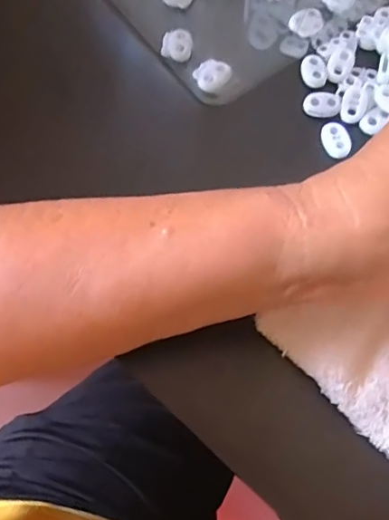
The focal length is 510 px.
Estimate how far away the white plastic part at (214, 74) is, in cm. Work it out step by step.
Edge pixels: (226, 63), (200, 89)
Physical size ≈ 2.3 cm
Apparent size = √((226 − 200)² + (89 − 63)²) = 37 px
Distance = focal length × physical size ÷ apparent size = 510 × 2.3 ÷ 37 = 31.7 cm
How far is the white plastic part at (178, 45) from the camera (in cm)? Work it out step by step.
Edge pixels: (179, 28), (179, 62)
Physical size ≈ 2.2 cm
Apparent size = 62 − 28 = 34 px
Distance = focal length × physical size ÷ apparent size = 510 × 2.2 ÷ 34 = 33.0 cm
